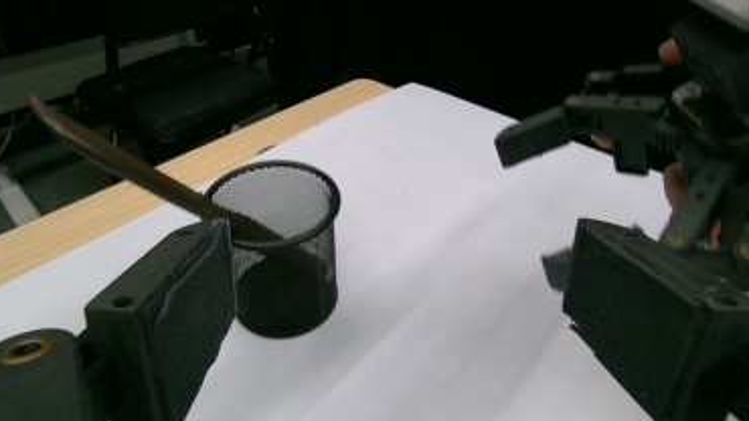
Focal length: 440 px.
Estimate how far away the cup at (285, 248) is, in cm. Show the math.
Actual size ~ 12.7 cm
Endpoints: (265, 162), (306, 331)
Apparent size = sqrt((306 - 265)**2 + (331 - 162)**2) = 174 px
Distance = focal length * actual size / apparent size = 440 * 12.7 / 174 = 32.1 cm
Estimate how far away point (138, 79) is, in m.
1.131
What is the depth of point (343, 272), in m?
0.376
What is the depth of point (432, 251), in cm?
39.7
